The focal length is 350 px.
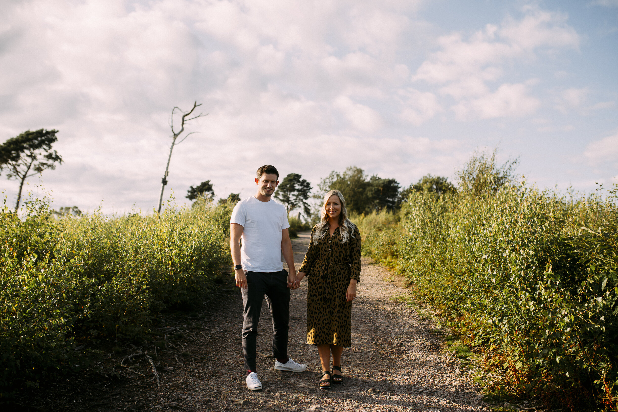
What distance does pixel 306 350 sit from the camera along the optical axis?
16.2 feet

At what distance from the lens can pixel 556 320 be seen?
10.3 feet

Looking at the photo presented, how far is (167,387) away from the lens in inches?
144

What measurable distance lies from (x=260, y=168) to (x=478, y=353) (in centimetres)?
369

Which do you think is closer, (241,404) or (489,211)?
(241,404)

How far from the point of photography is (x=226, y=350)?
480 centimetres

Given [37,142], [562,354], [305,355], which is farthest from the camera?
[37,142]

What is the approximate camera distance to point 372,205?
40.9 m

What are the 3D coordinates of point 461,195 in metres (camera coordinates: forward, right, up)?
(11.88, 5.15, 0.35)

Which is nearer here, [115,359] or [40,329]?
[40,329]

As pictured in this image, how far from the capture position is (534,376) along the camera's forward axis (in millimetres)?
3338

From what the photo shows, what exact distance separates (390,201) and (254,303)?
4903cm

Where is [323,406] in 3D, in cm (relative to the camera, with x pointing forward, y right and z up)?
(338, 14, -193)

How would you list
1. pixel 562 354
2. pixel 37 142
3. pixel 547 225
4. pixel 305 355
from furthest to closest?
1. pixel 37 142
2. pixel 305 355
3. pixel 547 225
4. pixel 562 354

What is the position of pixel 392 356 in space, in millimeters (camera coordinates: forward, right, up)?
(4852, 1156, -2071)

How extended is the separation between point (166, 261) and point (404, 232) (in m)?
7.16

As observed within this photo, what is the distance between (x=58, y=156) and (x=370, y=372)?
31512 mm

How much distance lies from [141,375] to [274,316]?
1537 mm

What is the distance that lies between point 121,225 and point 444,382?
7043 millimetres

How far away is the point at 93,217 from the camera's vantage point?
7875 mm

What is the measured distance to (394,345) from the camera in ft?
17.3

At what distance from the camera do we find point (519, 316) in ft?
11.6

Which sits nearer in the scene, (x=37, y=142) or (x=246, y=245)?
(x=246, y=245)
